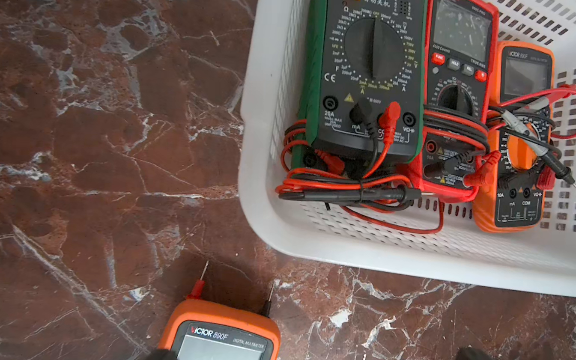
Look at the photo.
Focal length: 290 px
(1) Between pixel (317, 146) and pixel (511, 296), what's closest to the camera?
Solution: Pixel (317, 146) is nearer.
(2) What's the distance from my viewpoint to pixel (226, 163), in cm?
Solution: 25.2 centimeters from the camera.
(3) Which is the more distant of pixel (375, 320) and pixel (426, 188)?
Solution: Pixel (375, 320) is more distant.
